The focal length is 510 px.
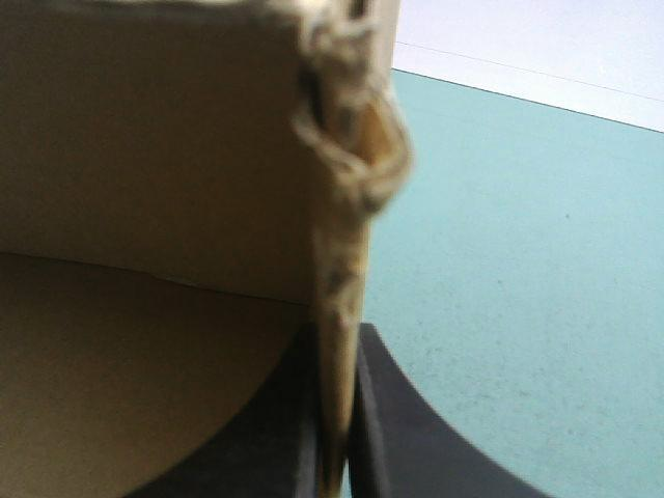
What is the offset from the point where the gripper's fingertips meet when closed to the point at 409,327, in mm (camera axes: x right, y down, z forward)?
(42, 24, 161)

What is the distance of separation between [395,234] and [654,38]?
49.7 centimetres

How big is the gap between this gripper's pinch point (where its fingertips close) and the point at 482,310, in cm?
19.6

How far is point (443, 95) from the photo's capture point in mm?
451

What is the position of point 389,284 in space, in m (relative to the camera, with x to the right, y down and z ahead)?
(0.035, 0.035, 0.301)

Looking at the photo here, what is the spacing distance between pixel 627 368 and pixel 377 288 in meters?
0.143

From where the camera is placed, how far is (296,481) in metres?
0.061

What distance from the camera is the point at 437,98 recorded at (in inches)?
17.59

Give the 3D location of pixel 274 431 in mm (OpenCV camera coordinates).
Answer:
(-8, 30, 75)

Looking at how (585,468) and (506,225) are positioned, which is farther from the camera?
(506,225)

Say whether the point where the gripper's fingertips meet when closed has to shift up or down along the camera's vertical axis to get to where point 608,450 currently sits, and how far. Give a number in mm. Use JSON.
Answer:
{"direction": "down", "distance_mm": 78}

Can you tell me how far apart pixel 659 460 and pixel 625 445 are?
0.017 m

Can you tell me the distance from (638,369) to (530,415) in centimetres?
7.6

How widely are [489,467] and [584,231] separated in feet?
1.078

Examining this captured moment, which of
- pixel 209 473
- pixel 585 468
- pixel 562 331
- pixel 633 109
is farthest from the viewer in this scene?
pixel 633 109

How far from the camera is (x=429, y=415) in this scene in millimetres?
81

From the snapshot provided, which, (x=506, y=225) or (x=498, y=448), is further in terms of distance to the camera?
(x=506, y=225)

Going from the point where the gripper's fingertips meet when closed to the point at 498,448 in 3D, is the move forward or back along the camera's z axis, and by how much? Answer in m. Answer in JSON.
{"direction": "forward", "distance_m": 0.122}

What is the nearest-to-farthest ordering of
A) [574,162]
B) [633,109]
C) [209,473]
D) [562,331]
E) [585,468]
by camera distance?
[209,473]
[585,468]
[562,331]
[574,162]
[633,109]

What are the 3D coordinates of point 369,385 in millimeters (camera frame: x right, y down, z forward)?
(7, 28, 90)

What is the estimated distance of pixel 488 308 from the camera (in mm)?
298

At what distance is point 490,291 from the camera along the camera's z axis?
30.8cm

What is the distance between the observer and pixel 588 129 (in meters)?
0.446

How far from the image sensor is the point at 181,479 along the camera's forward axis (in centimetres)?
6.2

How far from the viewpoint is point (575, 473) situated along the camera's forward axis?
0.242 m

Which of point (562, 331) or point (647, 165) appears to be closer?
point (562, 331)

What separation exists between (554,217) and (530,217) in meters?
0.018
